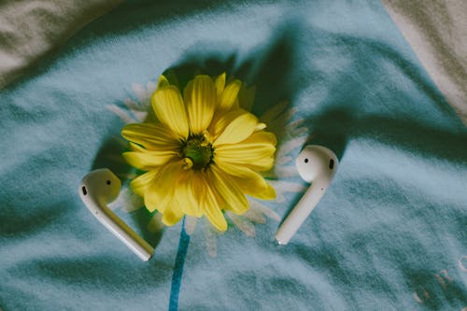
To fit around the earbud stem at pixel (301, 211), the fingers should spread 0.6 cm.
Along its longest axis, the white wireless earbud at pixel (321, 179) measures 4.0 cm.
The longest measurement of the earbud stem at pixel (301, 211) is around 3.1 cm.
